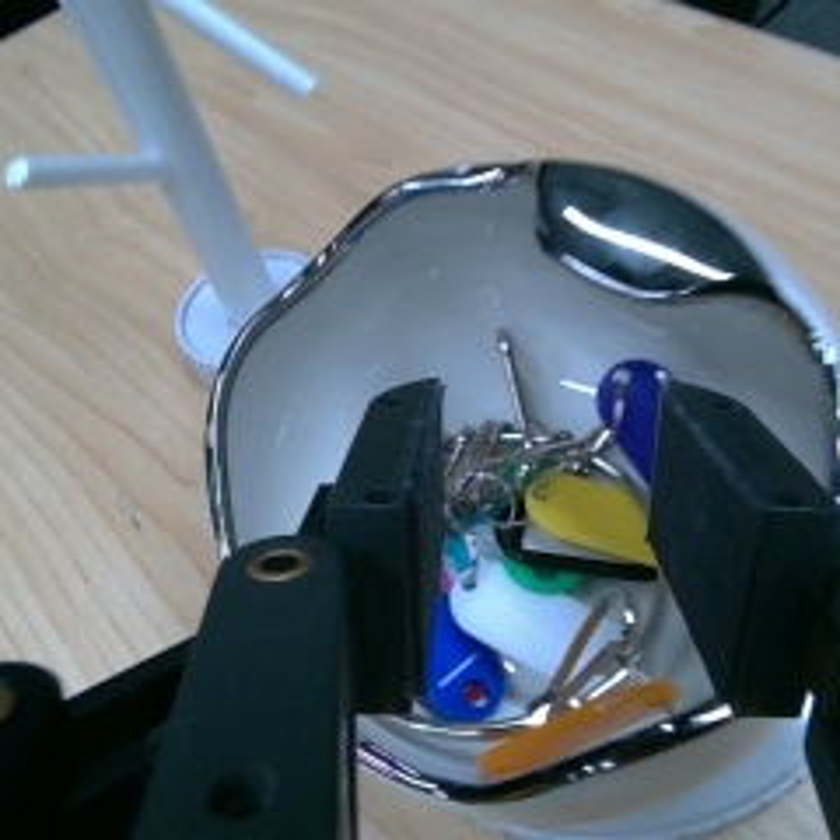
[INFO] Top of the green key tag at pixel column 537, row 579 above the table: 31 millimeters
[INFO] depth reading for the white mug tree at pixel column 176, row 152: 211 millimeters
